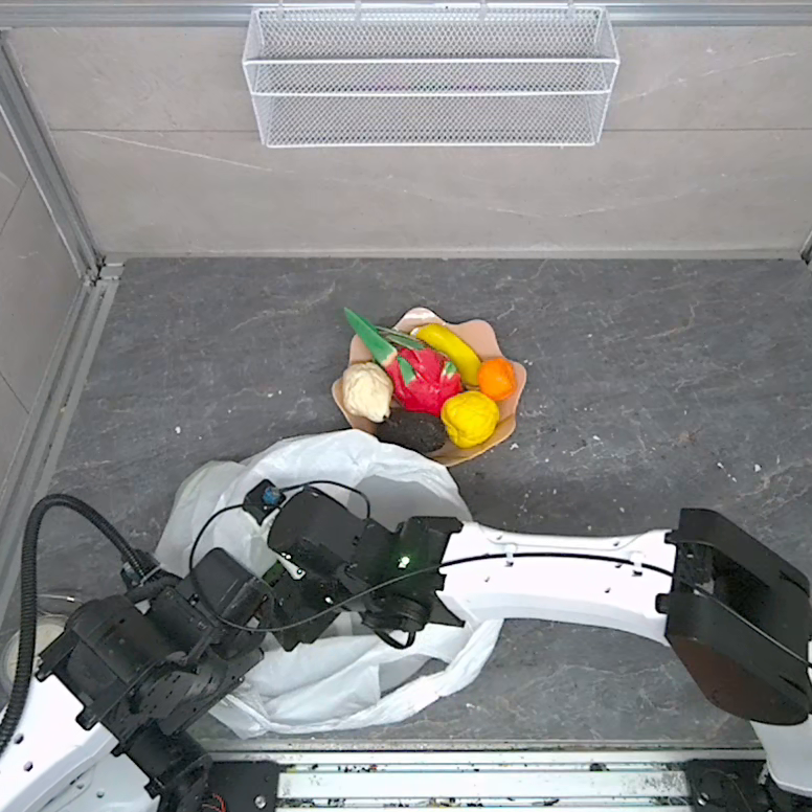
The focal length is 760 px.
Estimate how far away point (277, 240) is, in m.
1.245
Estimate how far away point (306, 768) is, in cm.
78.4
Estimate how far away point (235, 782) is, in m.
0.757
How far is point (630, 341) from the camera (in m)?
1.125
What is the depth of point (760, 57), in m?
0.994
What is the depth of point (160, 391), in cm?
107.3
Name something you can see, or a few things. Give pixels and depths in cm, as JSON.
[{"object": "white wire mesh basket", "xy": [527, 85], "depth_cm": 89.7}]
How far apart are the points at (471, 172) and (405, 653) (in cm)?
69.4
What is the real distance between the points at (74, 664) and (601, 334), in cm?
83.0
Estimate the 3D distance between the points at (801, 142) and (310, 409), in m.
0.799
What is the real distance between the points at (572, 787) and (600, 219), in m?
0.781
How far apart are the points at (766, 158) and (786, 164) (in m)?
0.034
